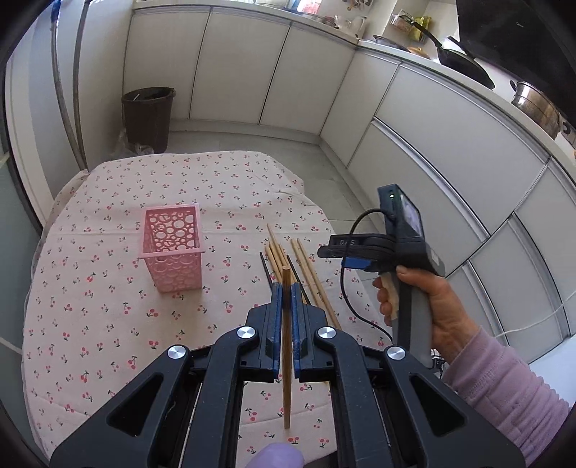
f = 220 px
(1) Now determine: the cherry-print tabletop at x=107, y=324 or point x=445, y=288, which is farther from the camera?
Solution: The cherry-print tabletop at x=107, y=324 is further away.
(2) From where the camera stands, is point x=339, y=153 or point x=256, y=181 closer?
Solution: Going with point x=256, y=181.
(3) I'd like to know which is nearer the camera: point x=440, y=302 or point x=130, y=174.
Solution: Should be point x=440, y=302.
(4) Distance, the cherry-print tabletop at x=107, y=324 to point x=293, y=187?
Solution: I'd say 46.4 cm.
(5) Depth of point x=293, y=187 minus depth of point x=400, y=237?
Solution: About 30.5 cm further away.
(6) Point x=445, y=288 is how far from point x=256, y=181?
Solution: They're about 42.6 cm apart.
